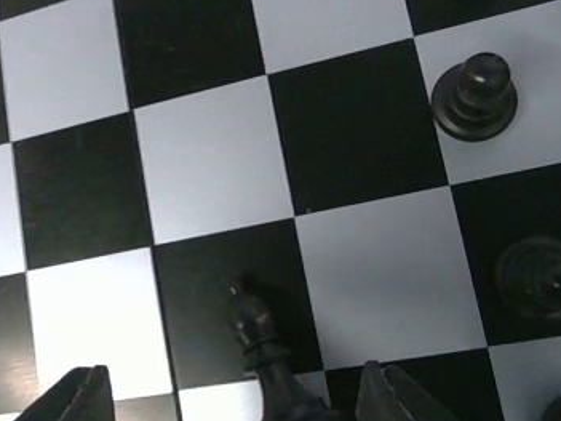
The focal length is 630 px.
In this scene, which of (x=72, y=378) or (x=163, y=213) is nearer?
(x=72, y=378)

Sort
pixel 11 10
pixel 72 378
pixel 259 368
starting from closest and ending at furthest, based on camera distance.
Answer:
pixel 72 378 → pixel 259 368 → pixel 11 10

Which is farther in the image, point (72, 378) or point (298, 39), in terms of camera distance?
point (298, 39)

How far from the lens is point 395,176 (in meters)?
0.13

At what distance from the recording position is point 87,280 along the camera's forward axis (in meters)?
0.14

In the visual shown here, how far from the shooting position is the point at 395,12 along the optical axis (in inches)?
5.18

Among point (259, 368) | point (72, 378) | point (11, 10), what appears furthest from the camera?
point (11, 10)

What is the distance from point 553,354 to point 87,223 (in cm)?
10.0

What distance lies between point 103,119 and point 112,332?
1.92 inches

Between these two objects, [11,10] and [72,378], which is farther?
[11,10]

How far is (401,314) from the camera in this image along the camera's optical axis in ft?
0.42

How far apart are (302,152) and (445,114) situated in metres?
0.03

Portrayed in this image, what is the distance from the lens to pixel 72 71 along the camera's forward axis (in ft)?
0.47

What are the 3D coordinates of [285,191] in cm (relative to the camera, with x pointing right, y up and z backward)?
(0.1, 0.4, -13.3)

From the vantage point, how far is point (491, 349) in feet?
0.41

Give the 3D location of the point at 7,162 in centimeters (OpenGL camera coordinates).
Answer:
(-6.7, 1.2, -14.6)

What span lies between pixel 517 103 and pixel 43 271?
0.11m

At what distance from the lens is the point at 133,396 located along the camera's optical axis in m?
0.14

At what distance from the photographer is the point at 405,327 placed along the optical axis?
0.13 metres

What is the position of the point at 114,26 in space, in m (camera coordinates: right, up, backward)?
(-0.040, 0.044, -0.144)

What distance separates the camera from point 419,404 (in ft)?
0.27

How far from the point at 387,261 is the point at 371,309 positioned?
0.033 feet
